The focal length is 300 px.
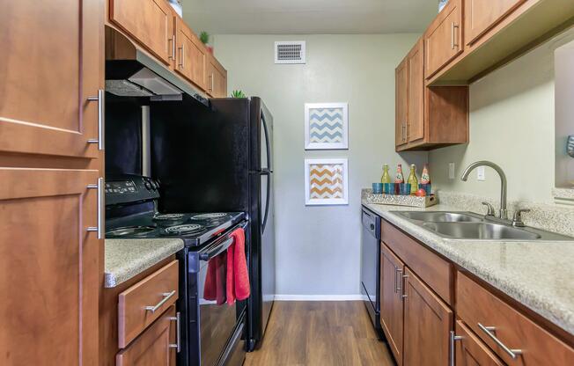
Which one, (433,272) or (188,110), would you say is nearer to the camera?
(433,272)

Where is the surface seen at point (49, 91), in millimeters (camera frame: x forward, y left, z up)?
(585, 458, 176)

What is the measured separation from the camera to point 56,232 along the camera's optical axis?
600 millimetres

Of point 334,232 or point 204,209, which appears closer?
point 204,209

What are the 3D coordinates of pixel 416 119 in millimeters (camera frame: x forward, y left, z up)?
(2234, -958, 471)

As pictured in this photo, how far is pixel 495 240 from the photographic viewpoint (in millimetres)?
1096

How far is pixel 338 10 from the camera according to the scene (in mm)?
2418

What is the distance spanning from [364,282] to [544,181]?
1581 millimetres

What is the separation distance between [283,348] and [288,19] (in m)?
2.55

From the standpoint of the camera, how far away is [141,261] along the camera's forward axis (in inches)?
33.4

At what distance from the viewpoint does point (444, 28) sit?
1.75 meters

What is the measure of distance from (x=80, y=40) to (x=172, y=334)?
91 centimetres

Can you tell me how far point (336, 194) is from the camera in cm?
286

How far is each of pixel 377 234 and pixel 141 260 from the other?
5.44 feet

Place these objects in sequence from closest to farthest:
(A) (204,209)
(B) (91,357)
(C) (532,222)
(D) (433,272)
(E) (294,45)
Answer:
(B) (91,357)
(D) (433,272)
(C) (532,222)
(A) (204,209)
(E) (294,45)

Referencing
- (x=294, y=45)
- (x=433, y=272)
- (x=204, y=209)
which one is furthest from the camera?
(x=294, y=45)

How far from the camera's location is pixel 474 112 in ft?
6.62

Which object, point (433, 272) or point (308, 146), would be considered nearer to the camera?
point (433, 272)

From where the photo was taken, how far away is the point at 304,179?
2.86m

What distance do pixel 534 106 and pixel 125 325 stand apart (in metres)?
1.92

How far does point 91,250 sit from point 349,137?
246 cm

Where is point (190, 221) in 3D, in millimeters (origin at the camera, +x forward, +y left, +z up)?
(1593, 507, -201)

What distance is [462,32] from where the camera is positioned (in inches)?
61.6
